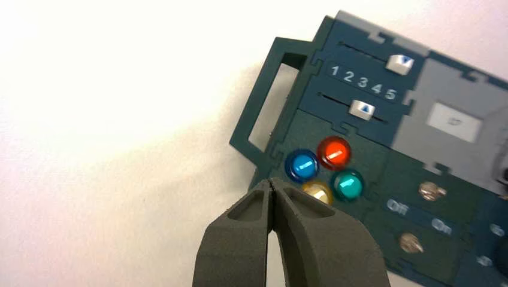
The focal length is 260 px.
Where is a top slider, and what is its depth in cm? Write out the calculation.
Position in the image: (399, 63)
Opposite edges: (388, 59), (411, 68)
Span in pixels = √((411 − 388)² + (68 − 59)²) = 25 px
Real span ≈ 2.3 cm
Distance = focal length × real span / span in pixels = 260 × 2.3 / 25 = 23.9 cm
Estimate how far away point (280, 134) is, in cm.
25.4
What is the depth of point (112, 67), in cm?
34.5
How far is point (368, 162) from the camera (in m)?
0.254
